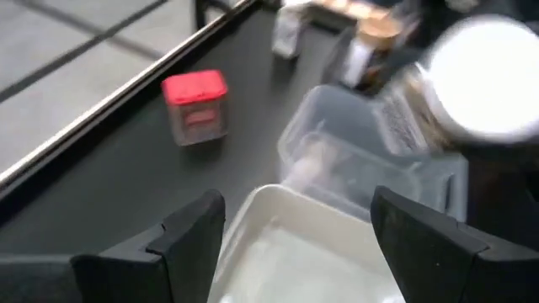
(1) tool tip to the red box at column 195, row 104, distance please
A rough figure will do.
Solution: approximately 25 cm
